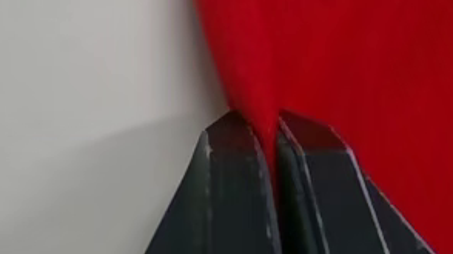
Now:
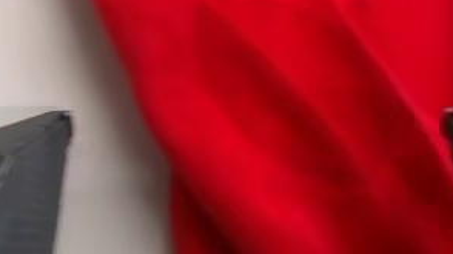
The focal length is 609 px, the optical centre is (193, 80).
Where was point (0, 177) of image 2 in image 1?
on the gripper
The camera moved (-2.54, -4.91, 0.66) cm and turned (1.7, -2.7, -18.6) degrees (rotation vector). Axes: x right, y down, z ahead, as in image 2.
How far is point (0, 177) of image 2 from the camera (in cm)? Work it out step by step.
Same point in image 1: it moves with the camera, so can't triangulate
Depth by eye ≈ 7.0 cm
